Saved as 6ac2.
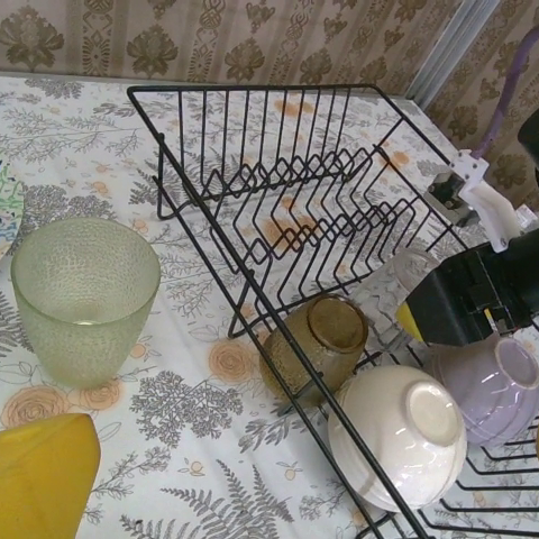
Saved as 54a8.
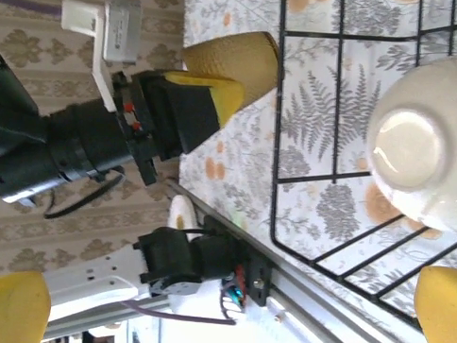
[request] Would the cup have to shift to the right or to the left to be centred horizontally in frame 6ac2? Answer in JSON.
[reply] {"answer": "right"}
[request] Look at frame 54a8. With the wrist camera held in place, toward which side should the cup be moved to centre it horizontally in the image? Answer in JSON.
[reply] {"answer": "left"}
